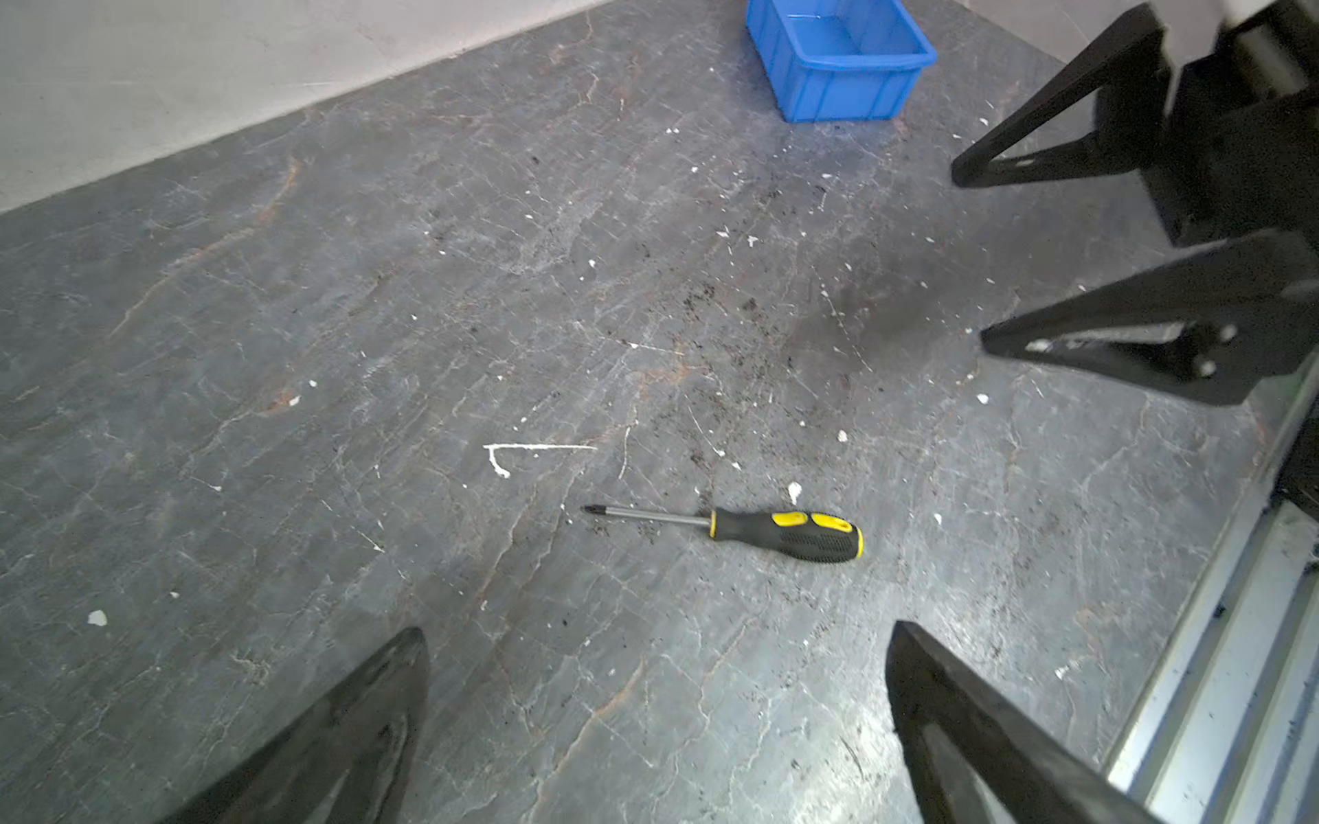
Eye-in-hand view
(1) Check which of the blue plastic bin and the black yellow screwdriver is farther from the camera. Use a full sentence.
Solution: Of the blue plastic bin and the black yellow screwdriver, the one with the larger depth is the blue plastic bin.
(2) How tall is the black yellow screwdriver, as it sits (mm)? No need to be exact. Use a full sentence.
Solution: The black yellow screwdriver rises 26 mm from the work surface.
